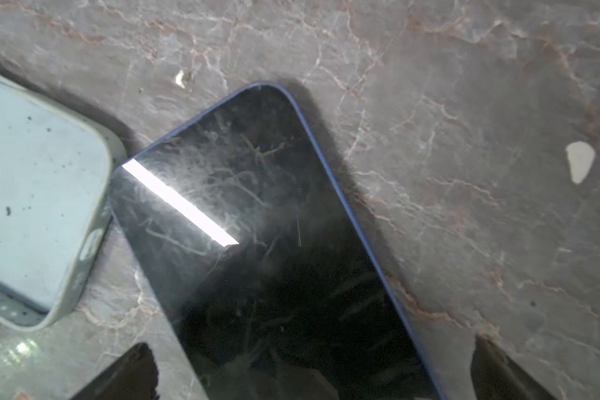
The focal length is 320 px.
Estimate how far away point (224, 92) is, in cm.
11.2
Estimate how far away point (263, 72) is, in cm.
11.0
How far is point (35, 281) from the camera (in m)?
0.12
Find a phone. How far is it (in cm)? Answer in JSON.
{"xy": [232, 212], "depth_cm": 10.3}
